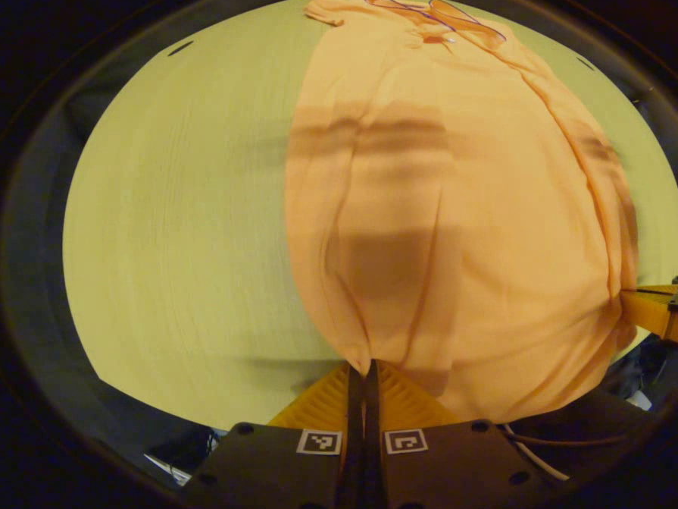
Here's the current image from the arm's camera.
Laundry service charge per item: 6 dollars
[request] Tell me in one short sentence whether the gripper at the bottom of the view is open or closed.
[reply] The gripper is closed, pinching the cloth.
[request] Is pixel (433, 422) farther from the camera than pixel (295, 114), or is it the other way around?
[reply] pixel (295, 114)
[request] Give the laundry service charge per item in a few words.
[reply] 6 dollars per item
[request] Checking: how far is the pale wooden table at (181, 234) from my camera right now, in centimetres? Round it. Leave out the unit.
[reply] 15
[request] Give an estimate of the distance between the pale wooden table at (181, 234) and pixel (419, 278). (Unit: centimetres) Round it. Leave out the unit.
[reply] 17
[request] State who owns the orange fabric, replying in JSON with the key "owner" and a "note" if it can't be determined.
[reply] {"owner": null, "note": "The photo can't show who owns the fabric."}
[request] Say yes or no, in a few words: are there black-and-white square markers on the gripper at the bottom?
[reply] Yes, there are two.
